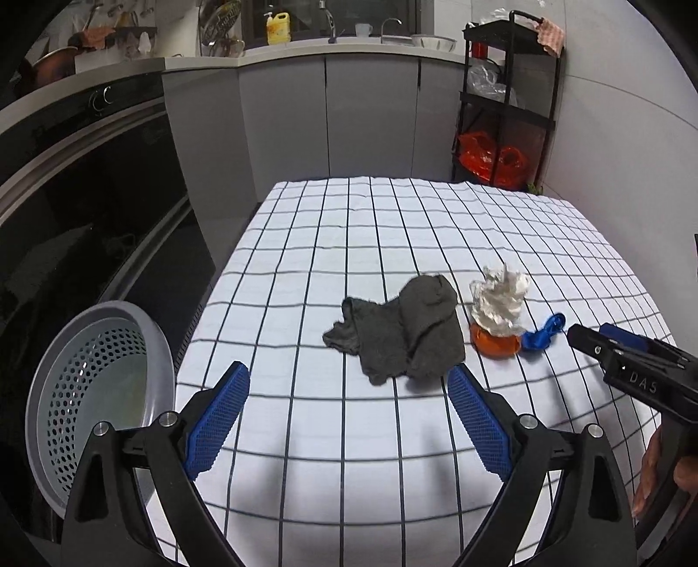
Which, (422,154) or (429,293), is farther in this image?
(422,154)

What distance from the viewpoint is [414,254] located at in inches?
12.08

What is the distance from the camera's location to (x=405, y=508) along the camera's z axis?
12.7 centimetres

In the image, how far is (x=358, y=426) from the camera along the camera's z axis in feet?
0.561

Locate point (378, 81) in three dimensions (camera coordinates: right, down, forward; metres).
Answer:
(0.107, -0.793, 0.773)

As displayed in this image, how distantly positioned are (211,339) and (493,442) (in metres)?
0.233

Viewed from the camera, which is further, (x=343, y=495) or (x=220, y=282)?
(x=220, y=282)

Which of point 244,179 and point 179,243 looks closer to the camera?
point 179,243

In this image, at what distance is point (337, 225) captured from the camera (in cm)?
35.2

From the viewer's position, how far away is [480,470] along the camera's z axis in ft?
0.456

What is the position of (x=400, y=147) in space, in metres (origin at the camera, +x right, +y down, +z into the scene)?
(0.207, -0.594, 0.970)

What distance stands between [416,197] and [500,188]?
1.640 feet

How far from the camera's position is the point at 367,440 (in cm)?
16.4

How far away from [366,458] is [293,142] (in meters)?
1.118

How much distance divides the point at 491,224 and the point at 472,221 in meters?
0.033

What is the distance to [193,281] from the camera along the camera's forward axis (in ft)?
2.237

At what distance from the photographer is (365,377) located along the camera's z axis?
199 millimetres

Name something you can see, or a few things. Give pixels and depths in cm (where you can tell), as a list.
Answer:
- crumpled dark grey rag [400, 331]: 21.7 cm
- twisted blue plastic scrap [543, 333]: 18.8 cm
- grey perforated plastic bin [100, 392]
- black grid [392, 226]: 35.1 cm
